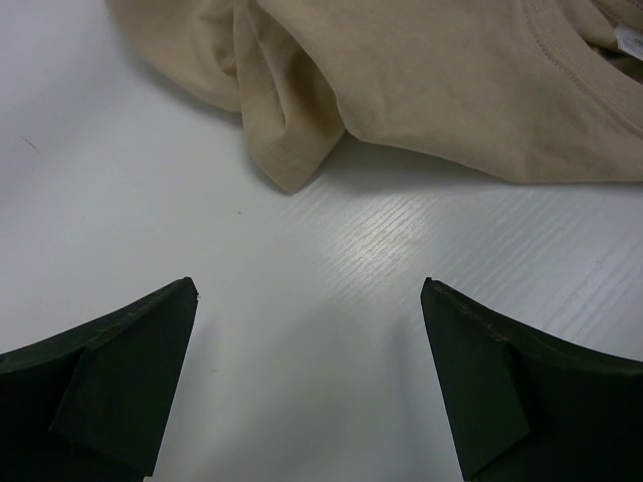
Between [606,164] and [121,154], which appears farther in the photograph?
[121,154]

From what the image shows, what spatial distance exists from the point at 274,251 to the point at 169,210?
0.201 ft

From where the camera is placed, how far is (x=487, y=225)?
19.9 cm

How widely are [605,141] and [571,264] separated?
0.063 metres

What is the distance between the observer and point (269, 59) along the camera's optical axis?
18.4cm

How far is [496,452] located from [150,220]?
0.186 metres

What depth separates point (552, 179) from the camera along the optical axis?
20.1cm

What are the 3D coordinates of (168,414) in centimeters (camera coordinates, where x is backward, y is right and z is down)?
(-12.4, -5.0, 5.5)

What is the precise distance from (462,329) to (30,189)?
0.232m

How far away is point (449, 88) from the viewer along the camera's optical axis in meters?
0.175

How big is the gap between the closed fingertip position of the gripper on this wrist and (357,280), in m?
0.051

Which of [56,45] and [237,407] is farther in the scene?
[56,45]

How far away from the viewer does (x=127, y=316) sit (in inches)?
4.15

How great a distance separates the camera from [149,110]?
0.222 meters

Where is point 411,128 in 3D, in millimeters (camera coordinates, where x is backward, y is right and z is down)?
(-172, 38, -50)

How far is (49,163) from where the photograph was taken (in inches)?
8.54

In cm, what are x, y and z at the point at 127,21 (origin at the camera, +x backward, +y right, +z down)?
(-21.8, -11.1, -12.3)

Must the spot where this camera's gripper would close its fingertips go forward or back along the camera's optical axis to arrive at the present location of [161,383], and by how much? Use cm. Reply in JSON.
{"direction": "back", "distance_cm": 3.0}

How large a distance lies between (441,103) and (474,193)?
0.053 meters

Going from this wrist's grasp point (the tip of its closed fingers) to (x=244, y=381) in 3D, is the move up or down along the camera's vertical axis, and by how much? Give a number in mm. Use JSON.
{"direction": "down", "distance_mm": 48}

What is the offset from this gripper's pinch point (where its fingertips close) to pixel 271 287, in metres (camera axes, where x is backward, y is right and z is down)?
(-0.047, -0.020, 0.005)

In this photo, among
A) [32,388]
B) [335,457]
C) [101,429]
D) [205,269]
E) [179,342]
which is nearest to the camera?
[32,388]

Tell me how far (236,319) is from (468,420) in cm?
12.1

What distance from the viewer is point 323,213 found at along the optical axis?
0.669ft

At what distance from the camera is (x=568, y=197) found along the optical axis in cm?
20.1

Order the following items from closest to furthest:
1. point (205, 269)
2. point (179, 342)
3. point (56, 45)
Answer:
point (179, 342)
point (205, 269)
point (56, 45)

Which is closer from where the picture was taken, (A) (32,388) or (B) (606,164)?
(A) (32,388)
